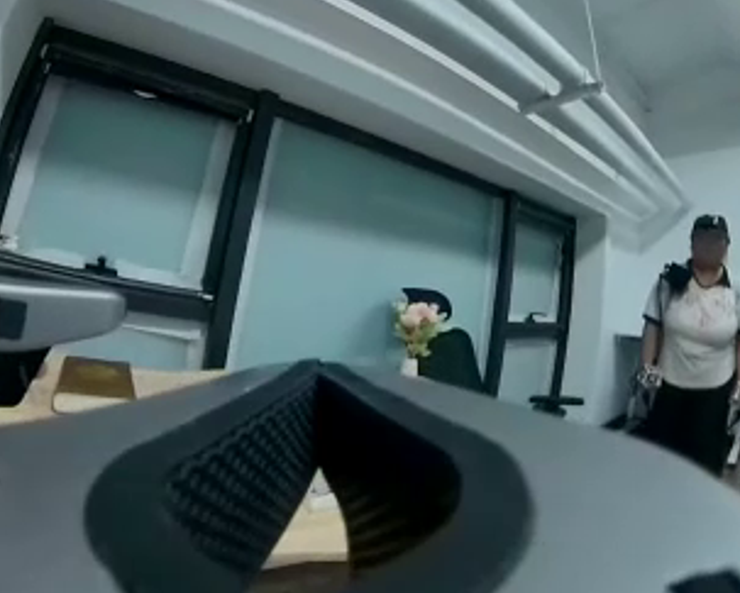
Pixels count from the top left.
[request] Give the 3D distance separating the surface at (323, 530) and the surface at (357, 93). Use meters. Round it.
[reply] 1.3m
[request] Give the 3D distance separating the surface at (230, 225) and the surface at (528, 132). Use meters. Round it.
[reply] 1.6m
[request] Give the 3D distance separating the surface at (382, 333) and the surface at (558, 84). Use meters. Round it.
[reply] 1.4m
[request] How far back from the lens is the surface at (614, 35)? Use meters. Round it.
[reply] 2.1m
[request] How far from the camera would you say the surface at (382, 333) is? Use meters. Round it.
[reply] 1.8m
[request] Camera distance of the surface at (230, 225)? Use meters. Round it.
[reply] 1.2m
